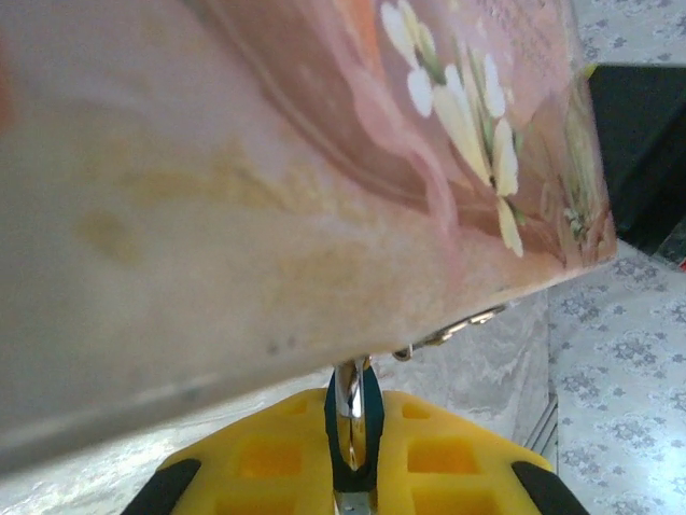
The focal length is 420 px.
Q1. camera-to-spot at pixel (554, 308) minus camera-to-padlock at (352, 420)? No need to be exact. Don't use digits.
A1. fifty-three centimetres

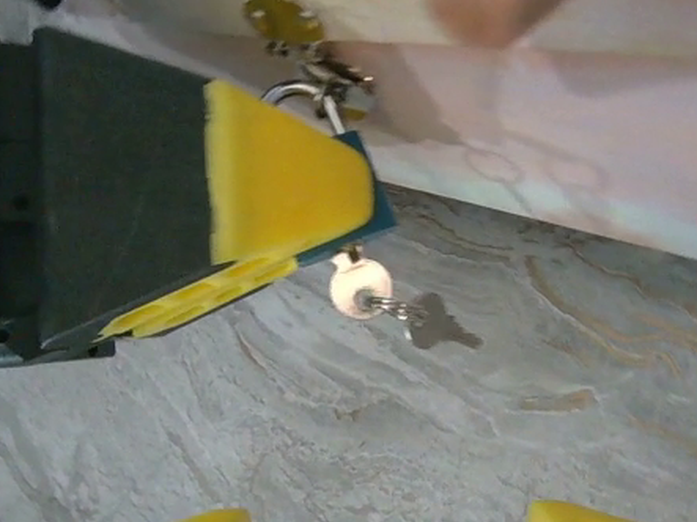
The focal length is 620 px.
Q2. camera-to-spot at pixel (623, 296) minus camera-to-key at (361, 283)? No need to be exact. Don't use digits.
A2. five centimetres

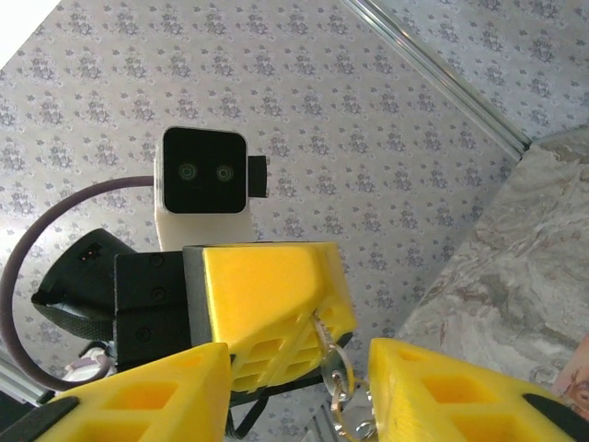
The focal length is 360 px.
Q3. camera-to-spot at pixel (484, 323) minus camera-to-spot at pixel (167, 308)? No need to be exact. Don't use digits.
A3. thirty-eight centimetres

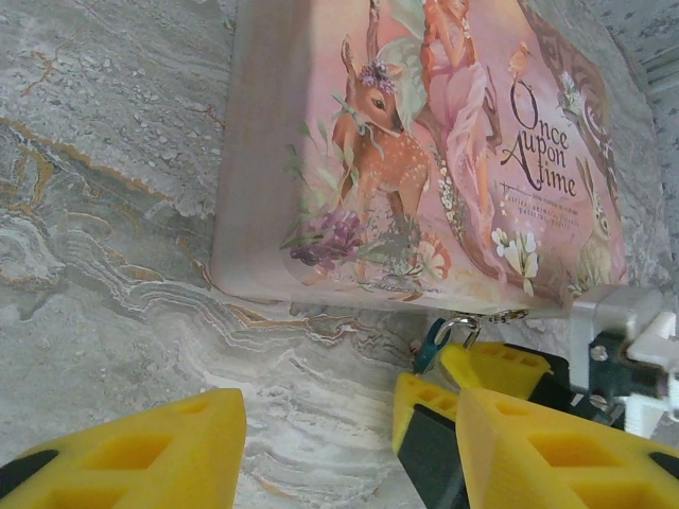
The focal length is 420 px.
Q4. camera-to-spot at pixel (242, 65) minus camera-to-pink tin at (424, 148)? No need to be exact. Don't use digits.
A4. four centimetres

